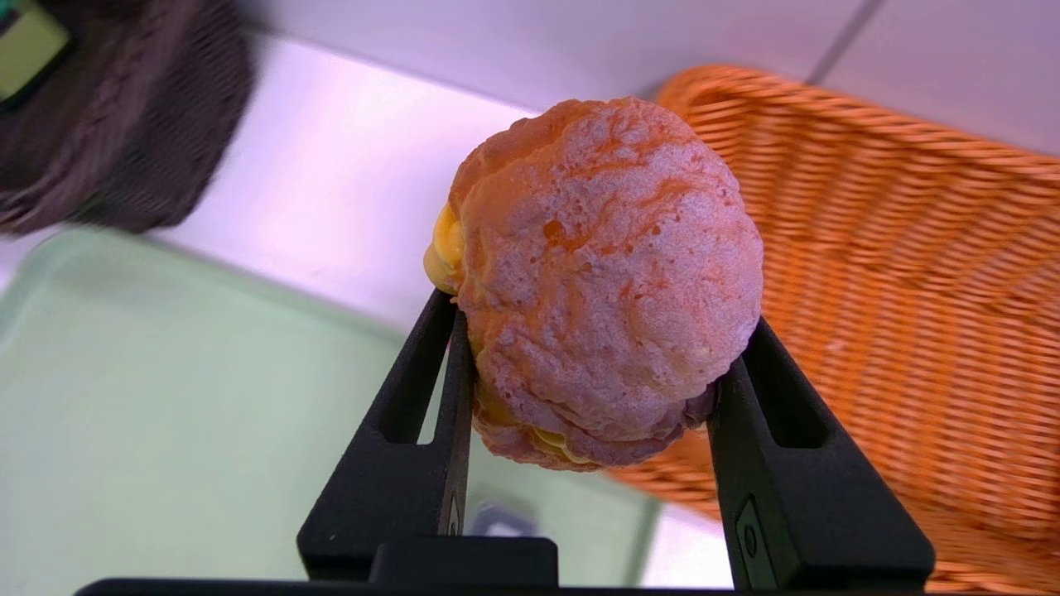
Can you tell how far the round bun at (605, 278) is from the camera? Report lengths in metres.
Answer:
Depth: 0.092 m.
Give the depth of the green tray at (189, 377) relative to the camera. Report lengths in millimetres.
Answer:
The depth is 297 mm.
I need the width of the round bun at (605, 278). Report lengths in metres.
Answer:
0.058 m
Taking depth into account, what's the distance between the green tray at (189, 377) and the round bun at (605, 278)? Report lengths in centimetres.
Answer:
29.4 cm or so.
